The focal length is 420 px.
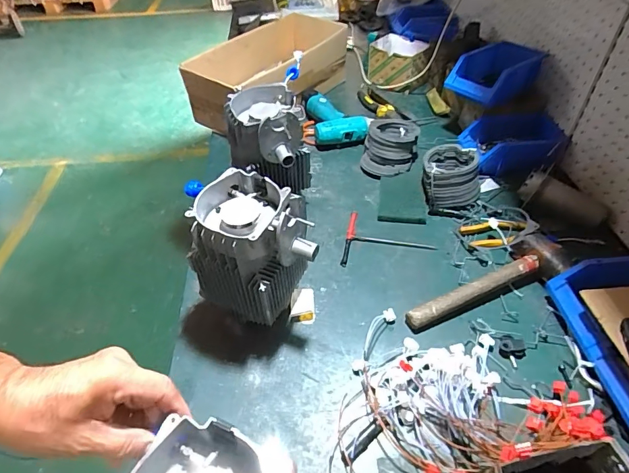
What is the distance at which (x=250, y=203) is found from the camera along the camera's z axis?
1.855 feet

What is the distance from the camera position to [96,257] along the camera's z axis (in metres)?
1.787

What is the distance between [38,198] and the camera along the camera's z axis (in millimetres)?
2015

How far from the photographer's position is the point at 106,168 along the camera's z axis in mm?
2049

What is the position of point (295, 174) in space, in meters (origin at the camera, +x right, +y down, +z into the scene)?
(-0.033, -0.110, 0.752)

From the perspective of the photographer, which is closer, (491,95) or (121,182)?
(491,95)

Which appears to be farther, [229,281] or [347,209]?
[347,209]

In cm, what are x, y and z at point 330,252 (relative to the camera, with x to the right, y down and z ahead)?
(2.8, 2.8, 75.2)

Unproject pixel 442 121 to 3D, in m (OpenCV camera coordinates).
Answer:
(0.312, -0.279, 1.032)

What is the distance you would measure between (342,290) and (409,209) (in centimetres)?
22.2

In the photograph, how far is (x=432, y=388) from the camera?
1.766 ft

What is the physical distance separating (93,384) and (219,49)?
0.970 metres

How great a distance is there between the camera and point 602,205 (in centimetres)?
72.8

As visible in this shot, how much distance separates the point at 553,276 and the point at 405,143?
375 mm

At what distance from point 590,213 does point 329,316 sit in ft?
1.614

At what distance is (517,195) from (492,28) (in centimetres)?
54.3

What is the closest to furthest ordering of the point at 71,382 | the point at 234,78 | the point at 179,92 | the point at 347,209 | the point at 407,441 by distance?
1. the point at 71,382
2. the point at 407,441
3. the point at 347,209
4. the point at 234,78
5. the point at 179,92

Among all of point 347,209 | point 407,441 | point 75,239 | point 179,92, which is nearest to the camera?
point 407,441

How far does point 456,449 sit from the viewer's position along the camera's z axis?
494 millimetres

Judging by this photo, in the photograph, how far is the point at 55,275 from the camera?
5.771ft

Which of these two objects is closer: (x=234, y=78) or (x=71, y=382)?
(x=71, y=382)

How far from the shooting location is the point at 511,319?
0.626 meters

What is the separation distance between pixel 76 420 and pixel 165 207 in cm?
167.0
